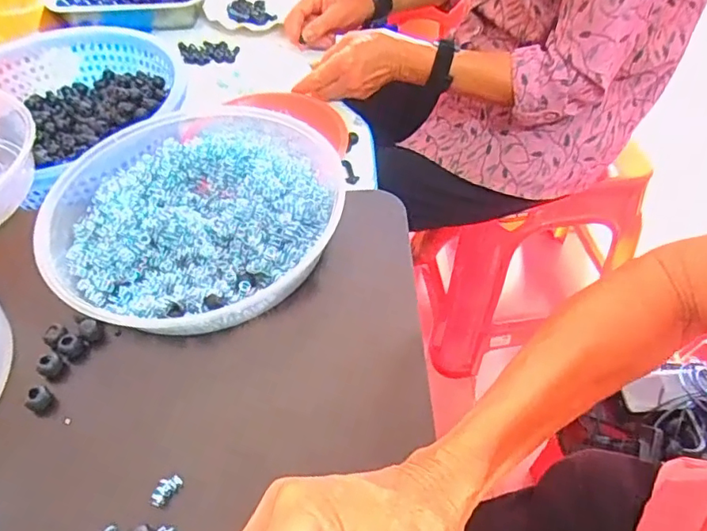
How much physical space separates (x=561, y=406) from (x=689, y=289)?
0.103 metres

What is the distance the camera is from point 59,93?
67.8cm

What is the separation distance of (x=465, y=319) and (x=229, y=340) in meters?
0.746

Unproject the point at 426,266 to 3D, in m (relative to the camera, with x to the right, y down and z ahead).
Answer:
(0.165, 0.003, 1.211)

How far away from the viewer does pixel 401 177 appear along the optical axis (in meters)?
0.774

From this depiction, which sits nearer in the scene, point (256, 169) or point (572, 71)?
point (256, 169)

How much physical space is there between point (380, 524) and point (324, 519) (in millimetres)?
24

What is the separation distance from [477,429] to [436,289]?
3.109ft

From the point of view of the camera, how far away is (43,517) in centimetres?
30.4

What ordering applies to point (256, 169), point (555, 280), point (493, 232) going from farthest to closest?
point (555, 280)
point (493, 232)
point (256, 169)

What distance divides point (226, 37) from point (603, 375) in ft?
2.443

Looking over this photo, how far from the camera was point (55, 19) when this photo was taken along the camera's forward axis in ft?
2.749

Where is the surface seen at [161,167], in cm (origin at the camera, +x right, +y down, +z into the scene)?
(-16.3, -8.3, 45.4)

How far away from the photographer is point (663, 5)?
62.8cm

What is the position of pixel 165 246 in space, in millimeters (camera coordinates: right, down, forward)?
(-144, -14, 411)

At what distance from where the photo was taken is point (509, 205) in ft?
2.639

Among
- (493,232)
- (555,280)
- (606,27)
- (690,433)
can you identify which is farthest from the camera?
(555,280)

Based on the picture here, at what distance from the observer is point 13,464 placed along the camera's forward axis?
0.327 meters

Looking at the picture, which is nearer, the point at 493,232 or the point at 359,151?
the point at 359,151

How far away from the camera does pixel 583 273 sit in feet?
4.791

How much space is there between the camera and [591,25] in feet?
1.974

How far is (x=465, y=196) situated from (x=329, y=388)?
1.617ft
